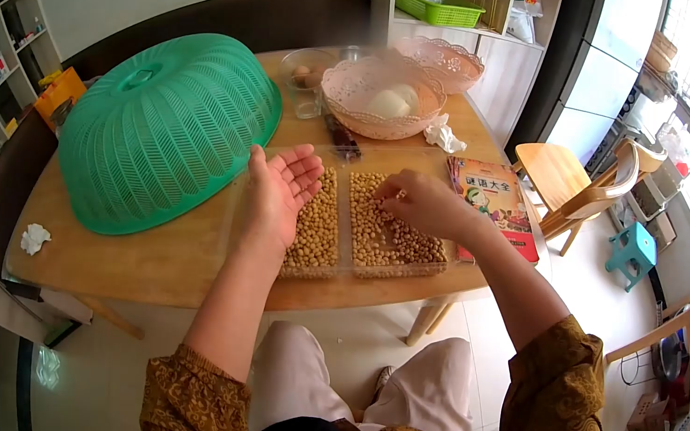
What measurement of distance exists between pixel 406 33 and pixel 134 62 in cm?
93.8

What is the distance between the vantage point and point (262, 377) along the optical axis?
19.78 inches

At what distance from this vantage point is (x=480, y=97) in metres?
1.17

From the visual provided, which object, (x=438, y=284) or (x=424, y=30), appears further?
(x=424, y=30)

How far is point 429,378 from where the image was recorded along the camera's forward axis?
516mm

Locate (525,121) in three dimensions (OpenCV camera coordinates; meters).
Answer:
(0.984, -0.505, 1.263)

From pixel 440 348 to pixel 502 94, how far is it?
3.971 ft

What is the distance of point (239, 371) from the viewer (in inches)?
10.54

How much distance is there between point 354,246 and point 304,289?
0.09 meters

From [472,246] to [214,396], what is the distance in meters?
0.31

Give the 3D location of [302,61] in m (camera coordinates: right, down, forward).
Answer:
(-0.102, -0.383, 0.633)

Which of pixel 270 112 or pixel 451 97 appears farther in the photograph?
pixel 451 97

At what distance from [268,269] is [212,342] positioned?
10.0cm

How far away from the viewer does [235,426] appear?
0.23m

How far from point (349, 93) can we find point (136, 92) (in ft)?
1.47

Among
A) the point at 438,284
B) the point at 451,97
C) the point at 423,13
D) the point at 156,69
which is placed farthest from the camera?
the point at 423,13

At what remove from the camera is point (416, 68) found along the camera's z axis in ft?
1.87

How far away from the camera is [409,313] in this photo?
101.6 cm

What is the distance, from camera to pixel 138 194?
14.83 inches

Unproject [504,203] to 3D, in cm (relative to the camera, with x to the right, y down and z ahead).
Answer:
(28.0, -2.1, 44.4)

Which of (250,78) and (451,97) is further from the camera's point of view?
(451,97)

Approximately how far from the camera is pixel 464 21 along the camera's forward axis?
860 mm

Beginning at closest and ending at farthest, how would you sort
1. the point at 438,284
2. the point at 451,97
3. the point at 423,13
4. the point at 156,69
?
the point at 438,284 → the point at 156,69 → the point at 451,97 → the point at 423,13
